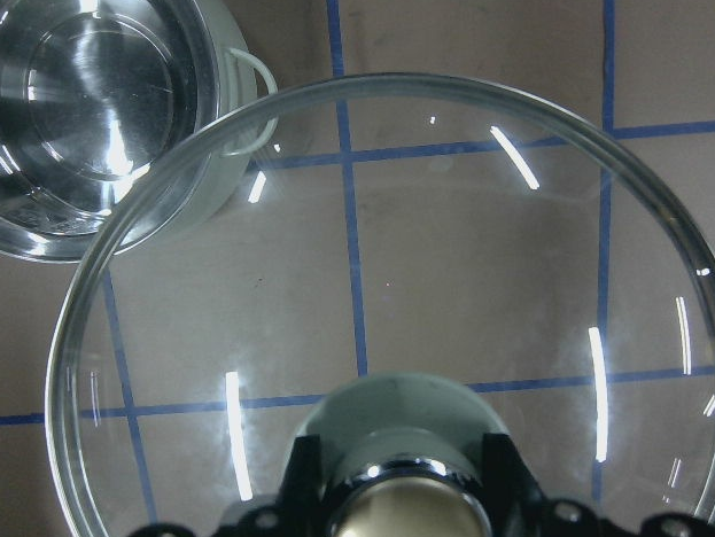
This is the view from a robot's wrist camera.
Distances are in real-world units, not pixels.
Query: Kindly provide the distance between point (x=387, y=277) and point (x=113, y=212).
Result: 34.6 centimeters
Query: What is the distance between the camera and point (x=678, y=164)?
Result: 48.1 centimeters
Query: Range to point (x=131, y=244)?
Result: 38.0 centimeters
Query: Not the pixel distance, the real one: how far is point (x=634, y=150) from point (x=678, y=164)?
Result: 4.4 centimeters
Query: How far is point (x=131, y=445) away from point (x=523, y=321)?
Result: 42.2 centimeters
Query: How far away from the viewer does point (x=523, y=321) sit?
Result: 51.8 centimeters
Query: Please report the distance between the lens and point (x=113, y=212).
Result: 18.5 centimeters
